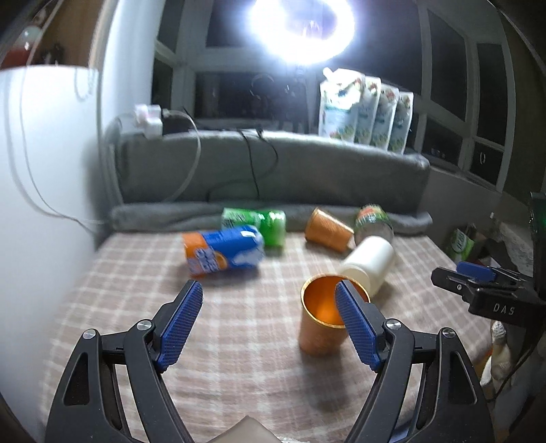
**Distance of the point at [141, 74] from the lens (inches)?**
17.3 inches.

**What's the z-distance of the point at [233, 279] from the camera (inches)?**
12.5 inches.

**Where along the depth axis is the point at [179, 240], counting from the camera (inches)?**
15.4 inches.

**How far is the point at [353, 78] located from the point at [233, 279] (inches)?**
22.7 inches.

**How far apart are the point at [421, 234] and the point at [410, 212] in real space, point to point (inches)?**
2.9 inches.

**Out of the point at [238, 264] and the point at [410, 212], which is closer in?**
The point at [238, 264].

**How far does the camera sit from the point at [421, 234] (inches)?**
19.0 inches.

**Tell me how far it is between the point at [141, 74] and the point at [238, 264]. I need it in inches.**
26.0 inches.

